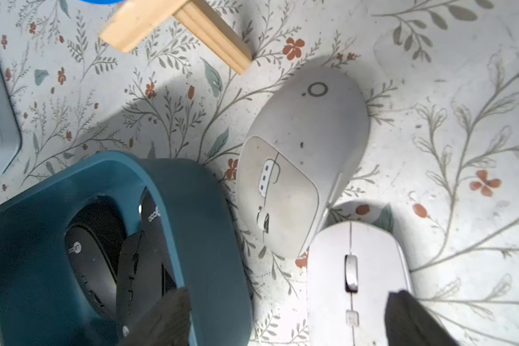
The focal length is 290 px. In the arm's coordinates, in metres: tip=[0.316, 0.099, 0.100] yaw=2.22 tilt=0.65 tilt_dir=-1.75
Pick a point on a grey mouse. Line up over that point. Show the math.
Grey mouse: pixel (307, 135)
Spot straight below the gripper: (352, 238)
Error right in the picture ≈ -0.017 m
Error up in the picture ≈ 0.052 m
Picture right, in the arm's axes = (cos(yaw), sin(yaw)) = (cos(2.22), sin(2.22)) = (-0.605, 0.797)
Picture up, in the arm's axes = (-sin(yaw), cos(yaw)) = (-0.797, -0.605)
Move = error right × picture right + error up × picture up = -0.017 × (-0.605, 0.797) + 0.052 × (-0.797, -0.605) = (-0.031, -0.045) m
Target = tip + move = (0.316, 0.099) + (-0.031, -0.045) = (0.285, 0.054) m
Length of the move = √((-0.031)² + (-0.045)²) = 0.055 m
Lined up before moving (within 0.02 m)? 0.055 ≥ 0.02, so no
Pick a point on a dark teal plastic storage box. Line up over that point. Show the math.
Dark teal plastic storage box: pixel (55, 338)
Spot straight below the gripper: (352, 238)
Error right in the picture ≈ -0.281 m
Error up in the picture ≈ -0.128 m
Picture right, in the arm's axes = (cos(yaw), sin(yaw)) = (cos(2.22), sin(2.22)) = (-0.605, 0.797)
Picture up, in the arm's axes = (-sin(yaw), cos(yaw)) = (-0.797, -0.605)
Move = error right × picture right + error up × picture up = -0.281 × (-0.605, 0.797) + (-0.128) × (-0.797, -0.605) = (0.272, -0.147) m
Target = tip + move = (0.316, 0.099) + (0.272, -0.147) = (0.588, -0.048) m
Length of the move = √(0.272² + (-0.147)²) = 0.309 m
Lined up before moving (within 0.02 m)? 0.309 ≥ 0.02, so no
